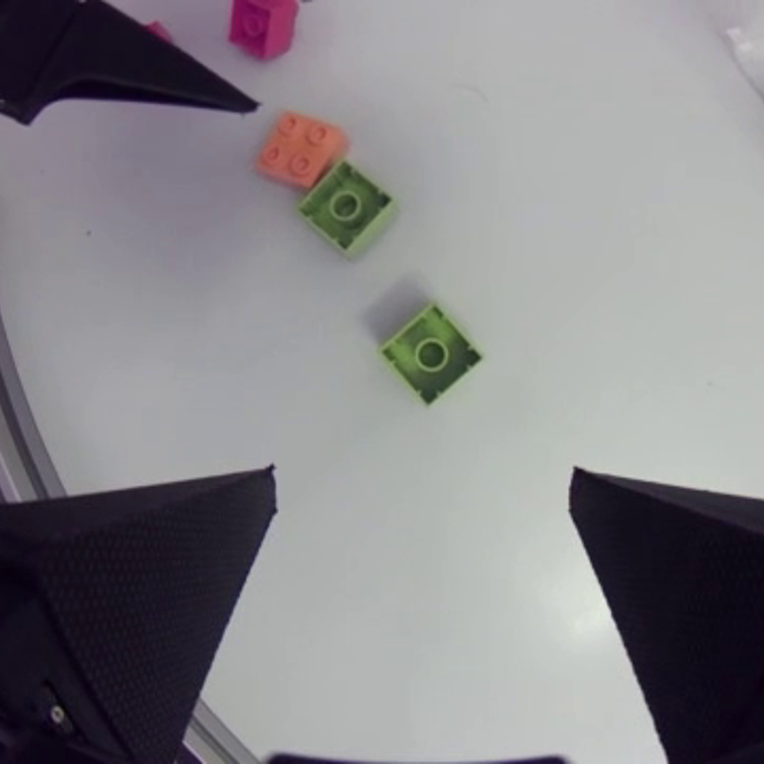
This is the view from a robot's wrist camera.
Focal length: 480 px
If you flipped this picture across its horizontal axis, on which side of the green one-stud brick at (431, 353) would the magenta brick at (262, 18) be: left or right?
left
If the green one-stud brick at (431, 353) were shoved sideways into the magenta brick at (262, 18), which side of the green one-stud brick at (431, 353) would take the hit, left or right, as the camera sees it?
left
